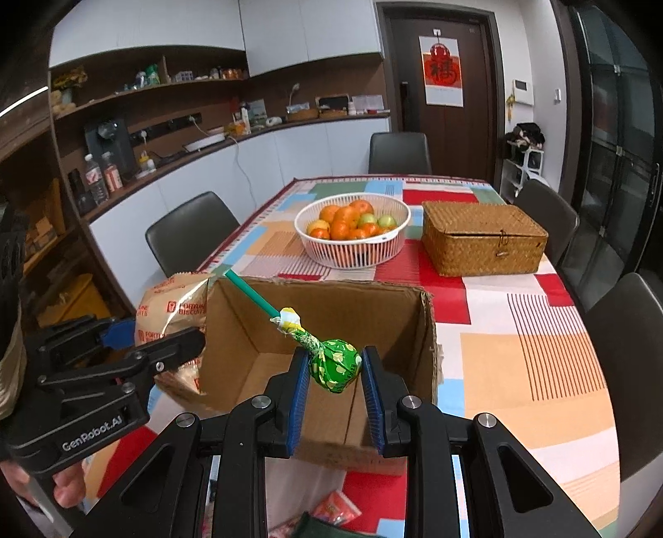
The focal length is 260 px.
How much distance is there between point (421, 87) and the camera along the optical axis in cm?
157.8

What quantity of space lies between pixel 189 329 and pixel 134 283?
1009 millimetres

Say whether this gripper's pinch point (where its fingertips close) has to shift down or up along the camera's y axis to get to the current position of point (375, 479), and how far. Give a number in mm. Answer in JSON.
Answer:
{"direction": "down", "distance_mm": 174}

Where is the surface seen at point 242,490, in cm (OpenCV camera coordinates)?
(-2.2, 4.8, 4.2)

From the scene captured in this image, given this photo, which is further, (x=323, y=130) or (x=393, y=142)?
(x=323, y=130)

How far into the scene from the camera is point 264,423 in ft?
0.23

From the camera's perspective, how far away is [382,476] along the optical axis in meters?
0.22

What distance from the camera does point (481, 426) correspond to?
6.2 centimetres

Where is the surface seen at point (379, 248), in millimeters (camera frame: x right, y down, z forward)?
(83, -70, 476)

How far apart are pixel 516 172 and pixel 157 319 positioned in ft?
7.43

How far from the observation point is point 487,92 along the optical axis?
1.42m

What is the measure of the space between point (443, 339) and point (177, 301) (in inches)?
13.44

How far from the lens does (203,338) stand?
0.15 m

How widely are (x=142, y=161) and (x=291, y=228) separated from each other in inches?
44.81

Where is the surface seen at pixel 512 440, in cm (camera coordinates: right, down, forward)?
(5.4, 4.7, 5.3)

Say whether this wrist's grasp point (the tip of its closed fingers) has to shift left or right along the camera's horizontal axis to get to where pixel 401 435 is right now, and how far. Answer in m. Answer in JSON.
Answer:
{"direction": "right", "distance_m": 0.019}

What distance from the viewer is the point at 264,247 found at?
62.7cm

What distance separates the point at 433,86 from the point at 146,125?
2164mm

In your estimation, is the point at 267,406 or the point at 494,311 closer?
the point at 267,406

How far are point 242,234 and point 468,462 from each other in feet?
2.44

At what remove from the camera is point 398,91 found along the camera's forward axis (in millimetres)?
1617

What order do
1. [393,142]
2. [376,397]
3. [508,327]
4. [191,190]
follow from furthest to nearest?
[393,142] → [191,190] → [508,327] → [376,397]

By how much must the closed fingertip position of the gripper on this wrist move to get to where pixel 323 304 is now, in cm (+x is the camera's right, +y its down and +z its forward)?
(-1.3, -1.7, 13.0)

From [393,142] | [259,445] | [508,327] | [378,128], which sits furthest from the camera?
[378,128]

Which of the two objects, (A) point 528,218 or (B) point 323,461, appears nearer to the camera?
(B) point 323,461

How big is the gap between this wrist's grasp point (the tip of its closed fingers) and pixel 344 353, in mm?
17

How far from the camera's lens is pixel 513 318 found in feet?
1.15
